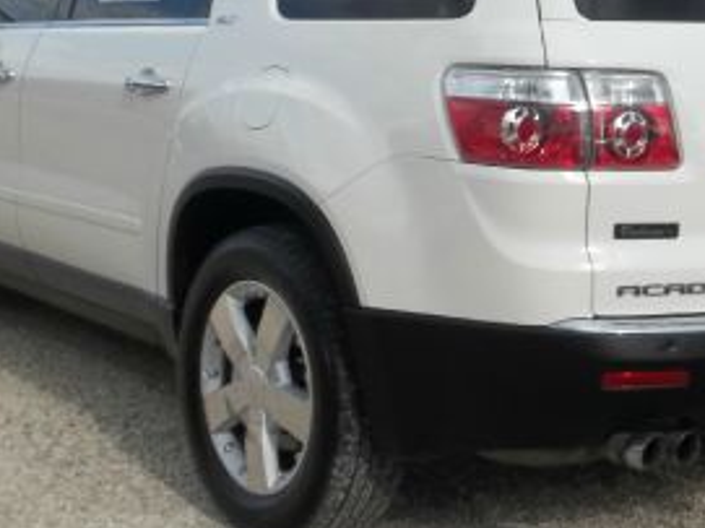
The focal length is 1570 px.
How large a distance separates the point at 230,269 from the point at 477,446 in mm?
856

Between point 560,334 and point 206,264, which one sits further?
point 206,264

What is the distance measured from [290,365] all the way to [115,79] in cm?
116

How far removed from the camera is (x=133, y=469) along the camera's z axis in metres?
4.68

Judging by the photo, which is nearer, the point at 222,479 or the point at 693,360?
the point at 693,360

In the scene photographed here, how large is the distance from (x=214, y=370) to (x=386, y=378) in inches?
30.5

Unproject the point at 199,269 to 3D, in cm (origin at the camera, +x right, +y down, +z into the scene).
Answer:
(-42, 1, 435)

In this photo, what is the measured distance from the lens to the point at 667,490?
451cm

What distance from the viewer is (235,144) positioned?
399cm

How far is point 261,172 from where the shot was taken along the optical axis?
388 cm

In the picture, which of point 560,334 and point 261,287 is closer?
point 560,334

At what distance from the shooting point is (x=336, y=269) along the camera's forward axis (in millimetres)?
3663

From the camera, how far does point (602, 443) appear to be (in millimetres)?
3505

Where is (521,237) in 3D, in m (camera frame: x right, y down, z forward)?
(0.36, -0.06, 3.32)

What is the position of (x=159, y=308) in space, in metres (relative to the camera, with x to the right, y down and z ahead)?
(-0.55, 0.12, 4.52)

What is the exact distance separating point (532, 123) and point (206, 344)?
131 centimetres

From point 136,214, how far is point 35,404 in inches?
42.4

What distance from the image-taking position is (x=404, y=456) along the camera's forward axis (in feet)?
12.1

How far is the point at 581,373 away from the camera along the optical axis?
333 cm

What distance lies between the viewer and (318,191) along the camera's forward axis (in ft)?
12.1

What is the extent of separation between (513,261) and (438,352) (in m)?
0.29
